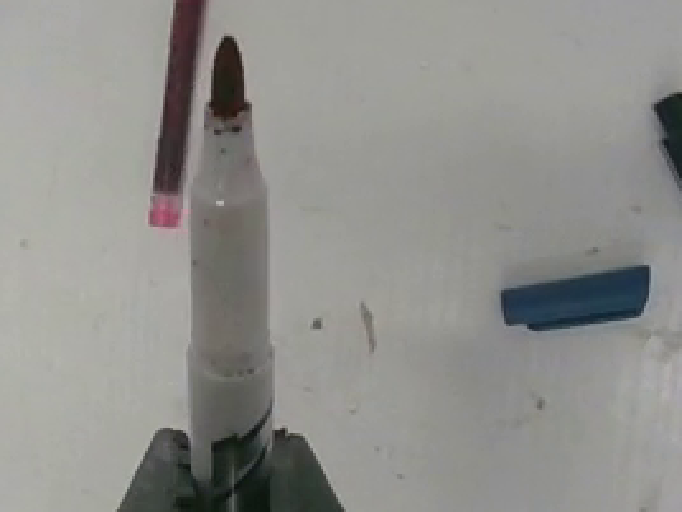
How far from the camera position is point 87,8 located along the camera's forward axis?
13.44 inches

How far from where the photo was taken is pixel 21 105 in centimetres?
34.6

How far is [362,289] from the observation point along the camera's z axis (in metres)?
0.314

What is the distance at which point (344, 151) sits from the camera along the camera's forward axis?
318 millimetres

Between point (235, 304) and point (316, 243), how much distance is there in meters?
0.214

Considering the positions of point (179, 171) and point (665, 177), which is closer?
point (665, 177)

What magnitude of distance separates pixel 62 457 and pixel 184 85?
134 millimetres

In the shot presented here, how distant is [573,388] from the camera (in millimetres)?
298

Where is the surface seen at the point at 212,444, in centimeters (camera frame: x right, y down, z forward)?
(-1.5, 2.2, 11.5)

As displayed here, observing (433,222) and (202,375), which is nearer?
(202,375)

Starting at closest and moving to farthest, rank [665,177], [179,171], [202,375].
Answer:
[202,375]
[665,177]
[179,171]

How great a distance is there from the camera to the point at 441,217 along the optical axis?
0.310 meters

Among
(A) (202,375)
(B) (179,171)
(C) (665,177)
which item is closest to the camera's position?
(A) (202,375)

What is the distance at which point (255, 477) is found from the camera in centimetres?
11.7

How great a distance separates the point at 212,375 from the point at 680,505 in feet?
0.722

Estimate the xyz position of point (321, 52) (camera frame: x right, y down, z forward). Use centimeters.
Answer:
(-0.7, -6.4, 32.1)

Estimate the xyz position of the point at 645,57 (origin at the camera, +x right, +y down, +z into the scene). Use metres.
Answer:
(0.087, -0.056, 0.299)

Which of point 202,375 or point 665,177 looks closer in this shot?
point 202,375

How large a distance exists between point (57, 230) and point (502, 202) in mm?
151

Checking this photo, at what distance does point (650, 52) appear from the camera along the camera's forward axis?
29.8 centimetres

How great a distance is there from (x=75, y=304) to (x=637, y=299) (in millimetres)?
182

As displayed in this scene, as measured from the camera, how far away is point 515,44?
0.307 metres
